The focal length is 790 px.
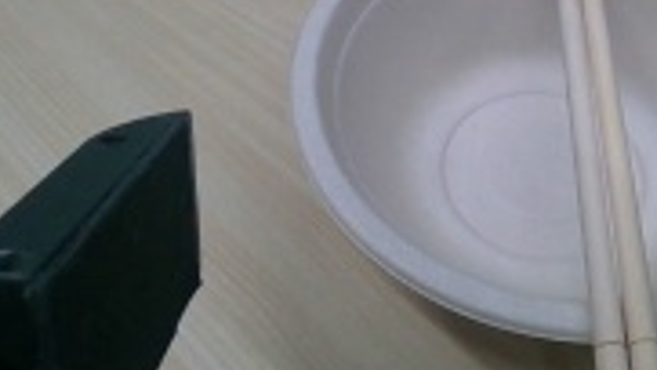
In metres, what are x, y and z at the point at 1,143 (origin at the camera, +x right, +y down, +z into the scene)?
(-0.093, -0.013, 0.238)

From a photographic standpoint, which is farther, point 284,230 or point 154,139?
point 284,230

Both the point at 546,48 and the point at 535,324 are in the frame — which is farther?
the point at 546,48

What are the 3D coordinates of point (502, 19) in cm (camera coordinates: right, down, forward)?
(5.2, -4.9, 22.9)

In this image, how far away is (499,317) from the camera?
15.0cm

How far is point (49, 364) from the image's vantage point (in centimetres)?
7.0

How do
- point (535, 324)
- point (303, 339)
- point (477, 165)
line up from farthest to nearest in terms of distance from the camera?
point (477, 165)
point (303, 339)
point (535, 324)

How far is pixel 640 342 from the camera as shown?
0.139m

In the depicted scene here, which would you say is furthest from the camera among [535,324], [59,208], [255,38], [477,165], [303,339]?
[255,38]

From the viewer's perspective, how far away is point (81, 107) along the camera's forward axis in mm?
243

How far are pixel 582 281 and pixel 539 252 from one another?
0.043 feet

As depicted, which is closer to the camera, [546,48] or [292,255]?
[292,255]

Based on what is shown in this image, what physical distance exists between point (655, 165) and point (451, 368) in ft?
0.273

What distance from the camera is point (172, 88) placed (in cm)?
24.5

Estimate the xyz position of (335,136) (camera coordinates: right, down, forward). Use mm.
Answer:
(2, -12, 184)

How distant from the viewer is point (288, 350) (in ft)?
0.646

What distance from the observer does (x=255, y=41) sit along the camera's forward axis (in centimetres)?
25.3

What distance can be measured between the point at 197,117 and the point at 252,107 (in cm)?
1.6

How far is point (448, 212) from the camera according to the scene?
0.701 feet

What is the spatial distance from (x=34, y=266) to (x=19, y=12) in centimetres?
22.3

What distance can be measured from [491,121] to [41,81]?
13.8cm

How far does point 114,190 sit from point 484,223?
14.5cm

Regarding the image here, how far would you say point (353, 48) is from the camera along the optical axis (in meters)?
0.203
